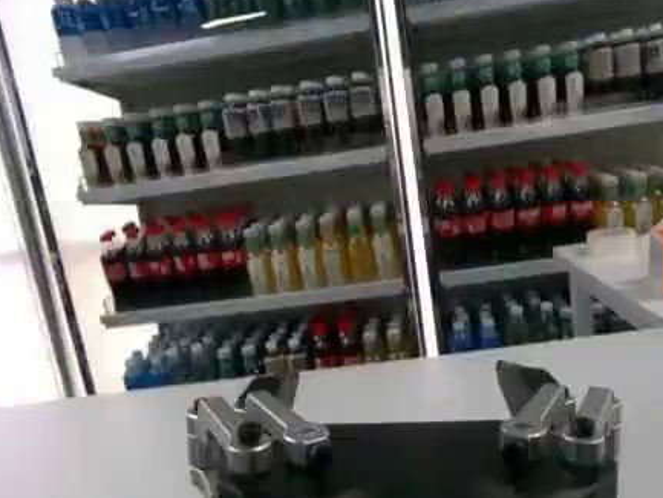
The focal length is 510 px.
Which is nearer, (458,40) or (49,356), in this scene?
(458,40)

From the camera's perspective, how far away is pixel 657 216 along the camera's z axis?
1252 millimetres

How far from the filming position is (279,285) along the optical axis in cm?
144.7

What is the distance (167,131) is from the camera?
4.884ft

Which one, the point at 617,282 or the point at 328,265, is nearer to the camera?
the point at 617,282

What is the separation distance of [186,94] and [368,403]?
147.3 centimetres

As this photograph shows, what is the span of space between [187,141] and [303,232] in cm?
40.7

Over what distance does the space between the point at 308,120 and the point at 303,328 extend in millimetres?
610

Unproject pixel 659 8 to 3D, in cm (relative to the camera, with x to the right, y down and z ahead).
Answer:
(99.6, -73.3, 146.1)

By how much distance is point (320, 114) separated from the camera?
4.609 ft

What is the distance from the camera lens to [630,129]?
151.3cm

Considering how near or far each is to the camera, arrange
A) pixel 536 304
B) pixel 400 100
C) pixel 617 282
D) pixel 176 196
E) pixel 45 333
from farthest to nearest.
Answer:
pixel 45 333 > pixel 176 196 > pixel 536 304 > pixel 400 100 > pixel 617 282

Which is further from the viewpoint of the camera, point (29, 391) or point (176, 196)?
point (29, 391)

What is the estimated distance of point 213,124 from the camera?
146.7 cm

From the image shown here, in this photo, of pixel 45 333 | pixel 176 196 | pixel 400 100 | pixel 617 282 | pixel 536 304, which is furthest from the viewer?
pixel 45 333

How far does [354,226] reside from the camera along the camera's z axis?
140.0cm

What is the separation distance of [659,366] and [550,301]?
957mm

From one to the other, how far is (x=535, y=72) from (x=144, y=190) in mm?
1106

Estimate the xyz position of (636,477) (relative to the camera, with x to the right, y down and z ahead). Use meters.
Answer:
(0.226, 0.169, 0.345)

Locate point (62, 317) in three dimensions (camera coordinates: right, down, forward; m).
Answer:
(-1.152, 0.300, 2.300)

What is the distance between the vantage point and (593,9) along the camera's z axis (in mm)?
1411

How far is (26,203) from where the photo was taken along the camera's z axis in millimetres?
2240

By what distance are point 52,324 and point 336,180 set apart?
4.764 feet
